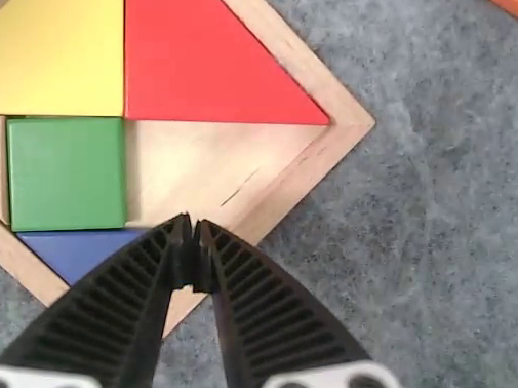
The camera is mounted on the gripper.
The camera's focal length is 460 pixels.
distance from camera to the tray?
Approx. 6.5 in
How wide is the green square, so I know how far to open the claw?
Approx. 1.5 in
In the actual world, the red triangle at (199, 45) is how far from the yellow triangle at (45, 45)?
Approx. 1.9 in
